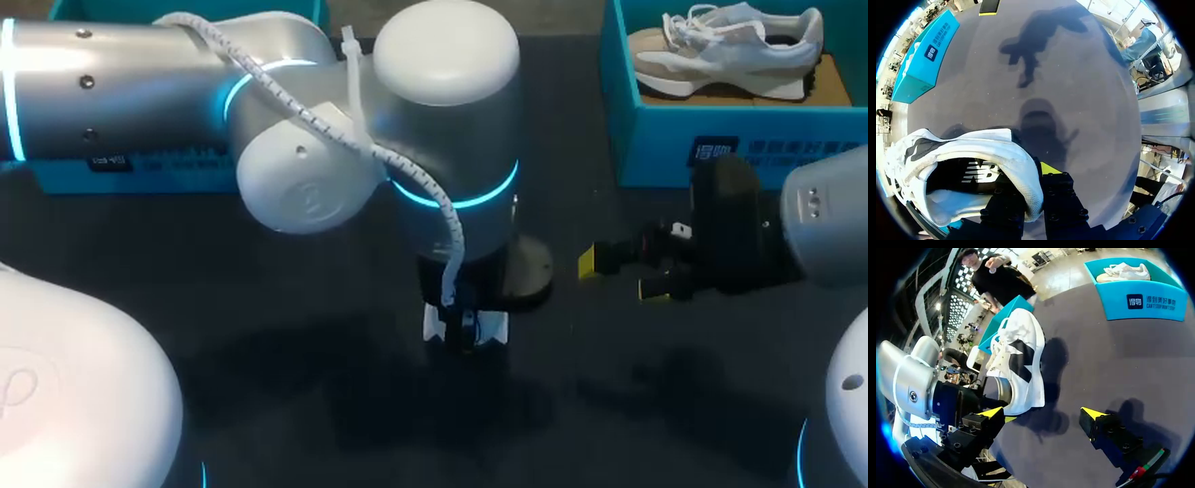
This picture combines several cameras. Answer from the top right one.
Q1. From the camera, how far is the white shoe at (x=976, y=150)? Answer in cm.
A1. 6.9 centimetres.

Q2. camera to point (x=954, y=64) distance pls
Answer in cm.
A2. 22.1 centimetres.

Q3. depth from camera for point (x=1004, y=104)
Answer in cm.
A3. 21.1 centimetres.

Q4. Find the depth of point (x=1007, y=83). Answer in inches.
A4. 8.4 inches.

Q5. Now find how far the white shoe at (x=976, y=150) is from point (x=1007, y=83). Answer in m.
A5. 0.179 metres.

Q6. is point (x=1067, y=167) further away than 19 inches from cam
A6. No.

